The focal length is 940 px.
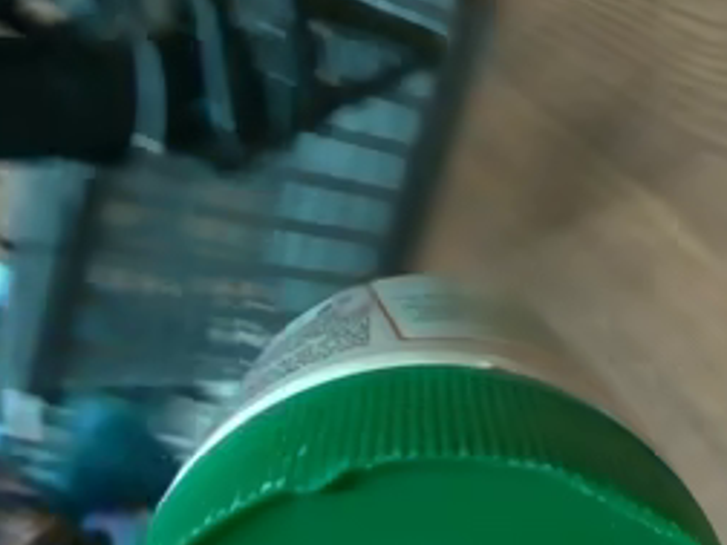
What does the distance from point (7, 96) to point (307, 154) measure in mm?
250

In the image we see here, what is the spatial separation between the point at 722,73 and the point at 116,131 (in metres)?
0.32

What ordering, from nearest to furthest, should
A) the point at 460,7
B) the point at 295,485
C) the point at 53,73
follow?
the point at 295,485
the point at 53,73
the point at 460,7

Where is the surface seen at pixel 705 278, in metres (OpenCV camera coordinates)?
(0.173, 0.003, 0.458)

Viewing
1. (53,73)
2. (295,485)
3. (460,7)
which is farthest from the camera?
(460,7)

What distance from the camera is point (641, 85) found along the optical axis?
1.737 ft

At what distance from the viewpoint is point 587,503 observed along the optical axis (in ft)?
0.24

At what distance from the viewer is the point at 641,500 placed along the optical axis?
0.08 m

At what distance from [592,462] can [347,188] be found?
62.8 cm

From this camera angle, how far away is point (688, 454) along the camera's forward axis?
45.1 centimetres

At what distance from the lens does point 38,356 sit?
2.187ft

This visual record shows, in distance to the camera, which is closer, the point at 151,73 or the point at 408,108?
the point at 151,73

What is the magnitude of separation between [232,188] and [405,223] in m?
0.14

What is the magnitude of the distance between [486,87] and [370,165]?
0.345 ft

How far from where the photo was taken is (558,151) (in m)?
0.60

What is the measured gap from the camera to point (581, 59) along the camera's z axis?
59.0cm

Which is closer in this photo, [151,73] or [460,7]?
[151,73]

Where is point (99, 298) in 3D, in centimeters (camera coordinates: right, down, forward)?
(-17.9, 1.7, 66.8)

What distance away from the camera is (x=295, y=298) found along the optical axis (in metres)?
0.72

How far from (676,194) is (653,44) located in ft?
0.32

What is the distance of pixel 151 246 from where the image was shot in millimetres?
668

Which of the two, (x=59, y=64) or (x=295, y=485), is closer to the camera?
(x=295, y=485)

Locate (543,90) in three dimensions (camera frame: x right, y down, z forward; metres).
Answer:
(0.124, -0.124, 0.624)
